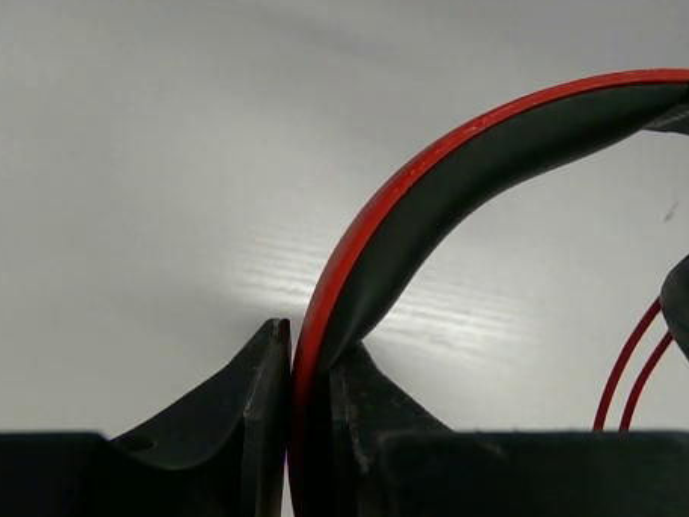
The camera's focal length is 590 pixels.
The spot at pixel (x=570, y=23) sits 42 centimetres from the camera.
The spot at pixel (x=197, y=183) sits 32 centimetres from the camera.
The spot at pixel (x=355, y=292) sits 12 centimetres from the camera.
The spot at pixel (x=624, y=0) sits 44 centimetres from the camera.
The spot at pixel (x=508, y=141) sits 12 centimetres from the camera.
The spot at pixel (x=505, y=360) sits 35 centimetres from the camera.
